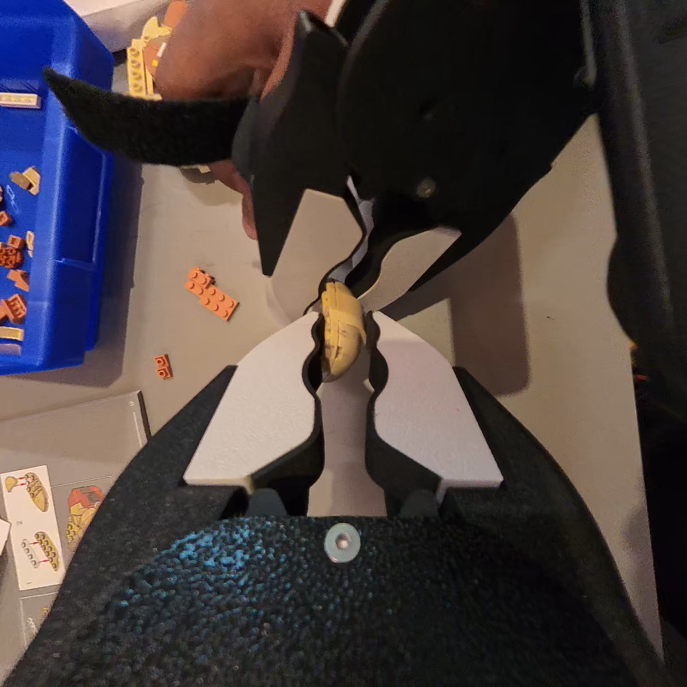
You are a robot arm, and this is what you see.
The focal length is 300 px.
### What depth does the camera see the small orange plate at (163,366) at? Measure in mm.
~214 mm

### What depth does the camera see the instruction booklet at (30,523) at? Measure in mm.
~225 mm

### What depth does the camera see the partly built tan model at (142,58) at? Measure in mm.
~176 mm

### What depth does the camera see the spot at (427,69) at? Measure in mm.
~63 mm

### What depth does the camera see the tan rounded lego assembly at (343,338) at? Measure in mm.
~118 mm

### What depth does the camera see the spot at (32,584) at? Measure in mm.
~225 mm

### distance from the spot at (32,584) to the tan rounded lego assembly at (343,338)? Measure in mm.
~310 mm

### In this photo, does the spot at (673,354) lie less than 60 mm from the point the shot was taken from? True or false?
true

